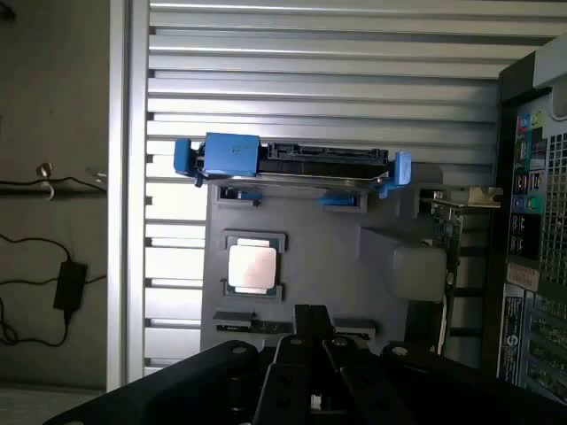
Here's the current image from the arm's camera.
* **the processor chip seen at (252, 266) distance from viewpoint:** 0.312 metres
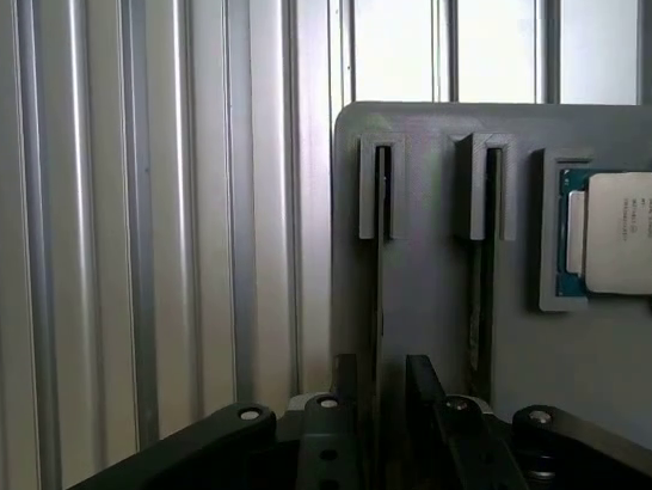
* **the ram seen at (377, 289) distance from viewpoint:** 0.161 metres
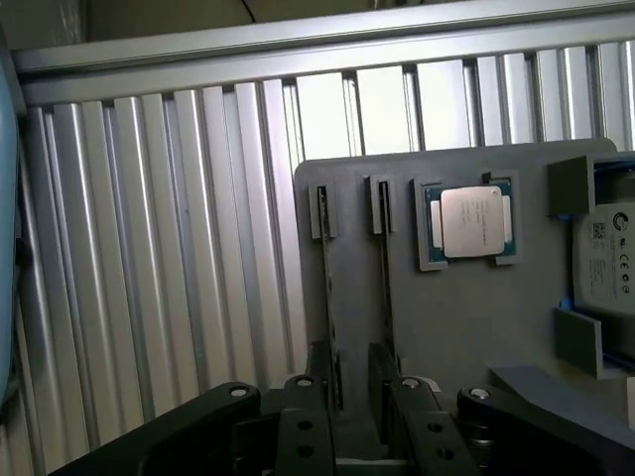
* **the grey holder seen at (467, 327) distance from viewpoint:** 0.252 metres
